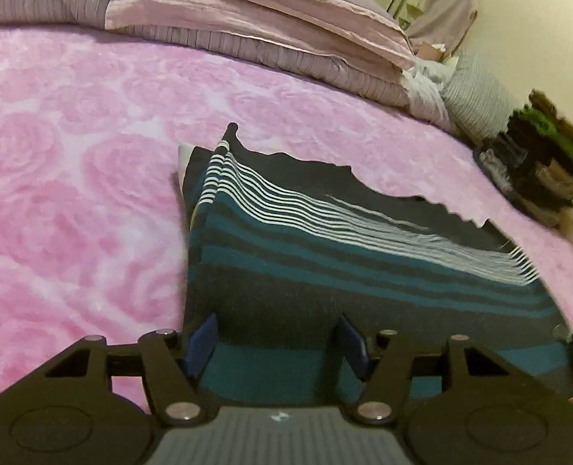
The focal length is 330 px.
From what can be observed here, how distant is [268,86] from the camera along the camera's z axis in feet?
1.885

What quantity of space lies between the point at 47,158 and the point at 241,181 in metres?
0.179

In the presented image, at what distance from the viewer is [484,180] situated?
0.801 m

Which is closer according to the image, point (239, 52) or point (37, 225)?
point (37, 225)

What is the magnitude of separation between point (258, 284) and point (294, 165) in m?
0.191

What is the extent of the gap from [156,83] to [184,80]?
0.171ft

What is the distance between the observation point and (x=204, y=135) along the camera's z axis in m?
0.357

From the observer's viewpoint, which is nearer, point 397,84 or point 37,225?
point 37,225

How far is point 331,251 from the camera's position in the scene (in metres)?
0.223

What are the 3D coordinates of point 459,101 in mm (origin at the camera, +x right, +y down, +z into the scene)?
(583, -442, 926)

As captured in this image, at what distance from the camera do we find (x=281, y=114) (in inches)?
19.51

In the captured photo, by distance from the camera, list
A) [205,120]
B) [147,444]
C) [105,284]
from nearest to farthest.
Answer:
[147,444]
[105,284]
[205,120]

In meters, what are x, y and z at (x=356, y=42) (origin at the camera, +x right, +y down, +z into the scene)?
(0.168, -0.452, 0.669)

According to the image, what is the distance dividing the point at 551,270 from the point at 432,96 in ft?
2.045

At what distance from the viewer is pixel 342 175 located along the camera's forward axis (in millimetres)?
359

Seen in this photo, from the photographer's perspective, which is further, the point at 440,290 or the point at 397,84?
the point at 397,84

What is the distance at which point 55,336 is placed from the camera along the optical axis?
0.438 ft

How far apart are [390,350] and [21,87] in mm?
483

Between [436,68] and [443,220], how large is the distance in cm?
113.0

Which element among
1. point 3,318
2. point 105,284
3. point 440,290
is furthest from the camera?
point 440,290

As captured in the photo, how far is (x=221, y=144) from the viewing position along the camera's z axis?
26.4 centimetres

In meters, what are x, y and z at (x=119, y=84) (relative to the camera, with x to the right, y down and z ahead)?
(-0.229, -0.207, 0.376)

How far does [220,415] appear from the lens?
0.058 metres
